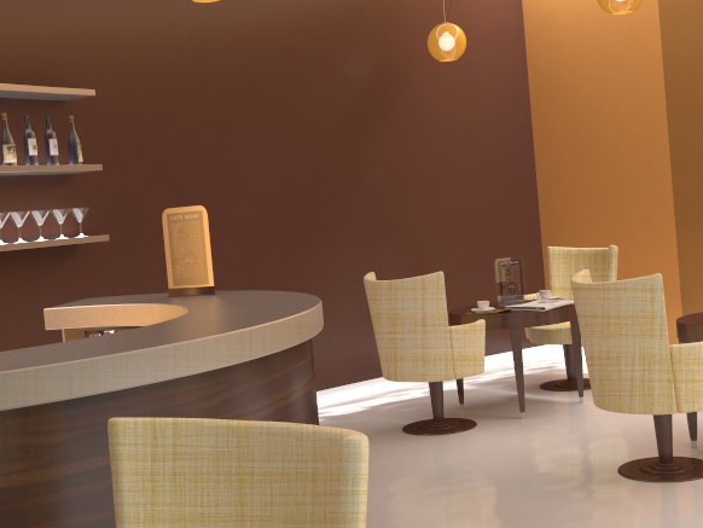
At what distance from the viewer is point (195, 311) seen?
162 inches

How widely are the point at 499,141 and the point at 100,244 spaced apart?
3.85 meters

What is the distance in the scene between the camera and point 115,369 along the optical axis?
2.93 m

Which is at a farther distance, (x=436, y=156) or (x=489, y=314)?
(x=436, y=156)

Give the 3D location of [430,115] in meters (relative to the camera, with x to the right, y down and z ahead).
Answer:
(0.65, -1.22, 8.74)

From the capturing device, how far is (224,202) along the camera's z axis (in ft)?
24.6

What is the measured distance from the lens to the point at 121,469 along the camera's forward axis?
7.84ft

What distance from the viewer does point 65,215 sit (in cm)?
627

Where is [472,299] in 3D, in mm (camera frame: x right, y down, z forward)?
(1017, 293, 8969)

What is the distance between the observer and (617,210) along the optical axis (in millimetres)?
8571

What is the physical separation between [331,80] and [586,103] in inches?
85.0

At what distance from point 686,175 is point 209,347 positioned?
5673mm

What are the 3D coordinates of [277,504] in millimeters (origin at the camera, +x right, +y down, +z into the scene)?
(-161, 521, 2337)

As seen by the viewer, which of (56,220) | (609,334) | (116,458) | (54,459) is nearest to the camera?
(116,458)

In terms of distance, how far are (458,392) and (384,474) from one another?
5.49 ft

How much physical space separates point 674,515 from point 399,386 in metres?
4.05

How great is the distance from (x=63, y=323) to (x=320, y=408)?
319 cm

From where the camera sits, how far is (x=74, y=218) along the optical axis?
653 centimetres

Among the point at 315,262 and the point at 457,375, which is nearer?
the point at 457,375

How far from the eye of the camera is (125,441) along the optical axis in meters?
2.40

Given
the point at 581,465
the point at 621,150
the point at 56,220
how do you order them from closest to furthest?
the point at 581,465 → the point at 56,220 → the point at 621,150

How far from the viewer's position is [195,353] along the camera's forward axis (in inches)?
123

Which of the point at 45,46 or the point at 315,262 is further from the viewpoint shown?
the point at 315,262
